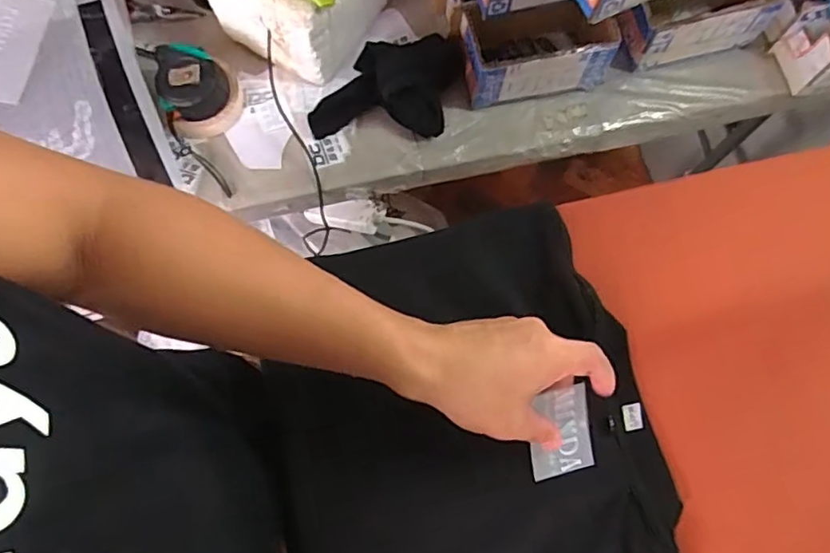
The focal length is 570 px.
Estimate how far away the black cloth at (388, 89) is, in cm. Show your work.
Edge pixels: (309, 113), (444, 112)
Actual span ≈ 15.0 cm
Span in the image = √((444 - 309)² + (113 - 112)²) = 135 px
Distance from the camera = focal length × actual span / span in the image = 570 × 15.0 / 135 = 63.3 cm
